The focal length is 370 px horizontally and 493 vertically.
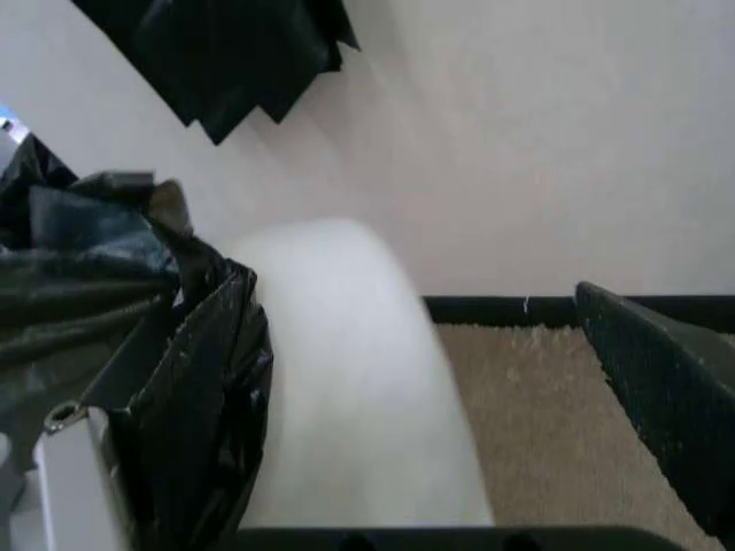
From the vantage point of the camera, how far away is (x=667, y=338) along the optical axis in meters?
0.084

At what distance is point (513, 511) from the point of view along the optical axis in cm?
47.4

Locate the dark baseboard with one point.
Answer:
(494,310)

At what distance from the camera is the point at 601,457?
1.498 ft

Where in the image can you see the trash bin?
(357,378)

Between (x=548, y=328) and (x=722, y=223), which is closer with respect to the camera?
(x=722, y=223)

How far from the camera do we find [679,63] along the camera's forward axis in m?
0.273

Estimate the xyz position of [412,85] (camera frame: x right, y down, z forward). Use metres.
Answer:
(0.051, -0.144, 0.371)

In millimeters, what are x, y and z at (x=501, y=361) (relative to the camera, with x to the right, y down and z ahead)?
(214, 96, 569)

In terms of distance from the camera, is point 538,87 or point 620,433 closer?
point 538,87

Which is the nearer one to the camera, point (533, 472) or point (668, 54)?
point (668, 54)

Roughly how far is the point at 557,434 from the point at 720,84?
34.2cm

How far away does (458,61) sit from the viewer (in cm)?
33.5

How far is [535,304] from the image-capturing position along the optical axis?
537 millimetres

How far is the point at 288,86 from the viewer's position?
35.4cm

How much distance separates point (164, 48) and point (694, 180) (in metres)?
0.512

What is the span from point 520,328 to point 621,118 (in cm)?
30.6

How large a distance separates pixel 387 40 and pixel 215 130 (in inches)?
8.26

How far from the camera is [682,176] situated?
1.087 feet
